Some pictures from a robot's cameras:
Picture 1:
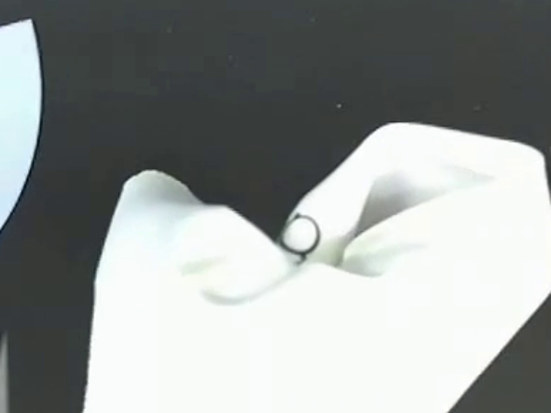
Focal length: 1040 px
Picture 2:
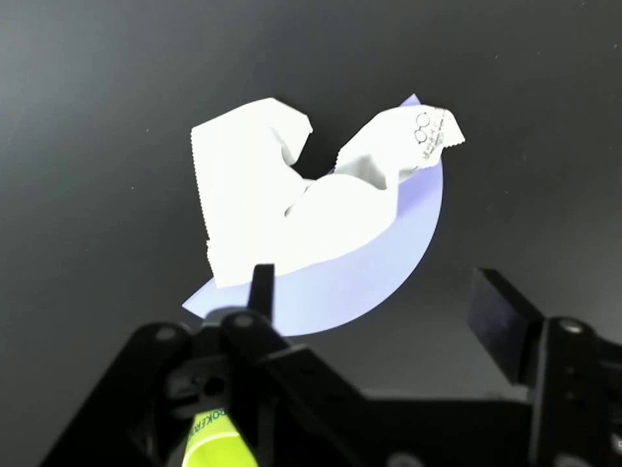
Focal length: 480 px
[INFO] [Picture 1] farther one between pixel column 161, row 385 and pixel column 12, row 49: Pixel column 12, row 49
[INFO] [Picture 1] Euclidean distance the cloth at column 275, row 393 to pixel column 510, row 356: 0.334 m
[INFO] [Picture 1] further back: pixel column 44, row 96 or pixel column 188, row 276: Pixel column 44, row 96
